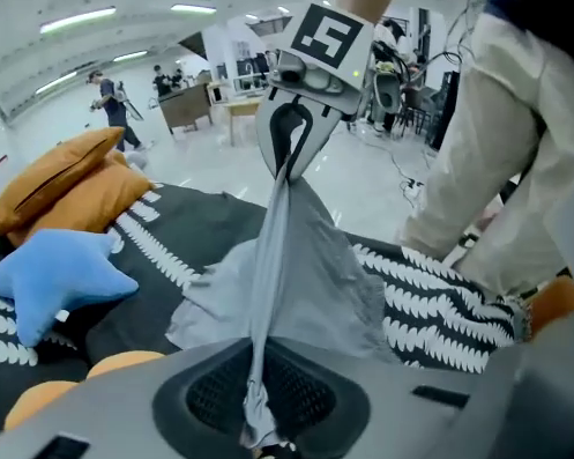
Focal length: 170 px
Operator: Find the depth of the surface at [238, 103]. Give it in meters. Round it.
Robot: 1.68 m
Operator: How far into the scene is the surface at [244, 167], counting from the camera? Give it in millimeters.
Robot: 1654 mm
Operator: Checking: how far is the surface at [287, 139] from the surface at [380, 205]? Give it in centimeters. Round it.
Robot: 121 cm
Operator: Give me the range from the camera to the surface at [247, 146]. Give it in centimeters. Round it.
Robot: 206 cm
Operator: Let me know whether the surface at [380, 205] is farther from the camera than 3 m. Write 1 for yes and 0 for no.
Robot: 0
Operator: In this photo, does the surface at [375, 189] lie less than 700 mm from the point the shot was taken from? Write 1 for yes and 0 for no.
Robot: 0
